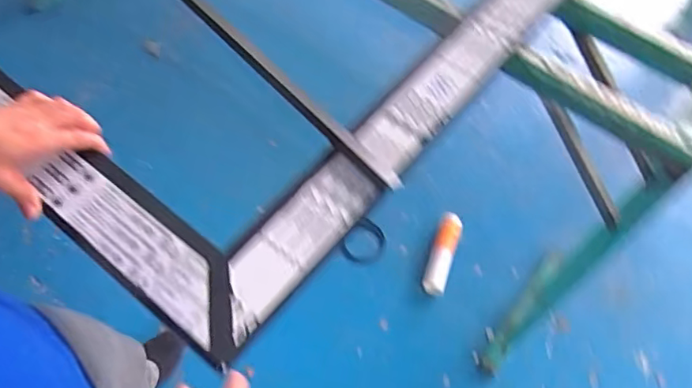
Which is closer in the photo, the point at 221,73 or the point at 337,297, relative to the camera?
the point at 337,297

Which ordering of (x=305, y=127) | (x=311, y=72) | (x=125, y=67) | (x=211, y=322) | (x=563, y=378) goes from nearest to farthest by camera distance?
(x=211, y=322), (x=311, y=72), (x=563, y=378), (x=305, y=127), (x=125, y=67)

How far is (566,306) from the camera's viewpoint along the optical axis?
1.502 meters

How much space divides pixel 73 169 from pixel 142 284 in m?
0.174

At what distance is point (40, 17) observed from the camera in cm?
199.4

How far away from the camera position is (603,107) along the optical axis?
77.5 centimetres

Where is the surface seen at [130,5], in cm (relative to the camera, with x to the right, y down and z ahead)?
(-72.3, -63.6, 192.8)

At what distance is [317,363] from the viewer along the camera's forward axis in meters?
1.432

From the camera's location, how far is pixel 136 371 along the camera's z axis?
91.5cm

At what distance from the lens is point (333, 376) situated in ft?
4.684

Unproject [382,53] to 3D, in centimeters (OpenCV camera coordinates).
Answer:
(6.6, -25.3, 102.8)

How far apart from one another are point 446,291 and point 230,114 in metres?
0.924

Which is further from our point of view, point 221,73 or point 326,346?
point 221,73

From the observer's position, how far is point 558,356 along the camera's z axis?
4.795ft

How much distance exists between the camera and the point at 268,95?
6.046 ft

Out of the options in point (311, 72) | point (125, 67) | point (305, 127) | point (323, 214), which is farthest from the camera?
point (125, 67)

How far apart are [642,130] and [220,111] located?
1.433 metres

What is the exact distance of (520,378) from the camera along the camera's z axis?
142.9 cm

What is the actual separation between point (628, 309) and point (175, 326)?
1.300m

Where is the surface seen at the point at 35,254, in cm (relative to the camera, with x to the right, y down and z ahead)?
(-82.0, 16.0, 151.7)

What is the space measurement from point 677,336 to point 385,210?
827 millimetres

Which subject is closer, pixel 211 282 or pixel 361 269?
pixel 211 282

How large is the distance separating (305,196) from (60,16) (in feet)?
5.800
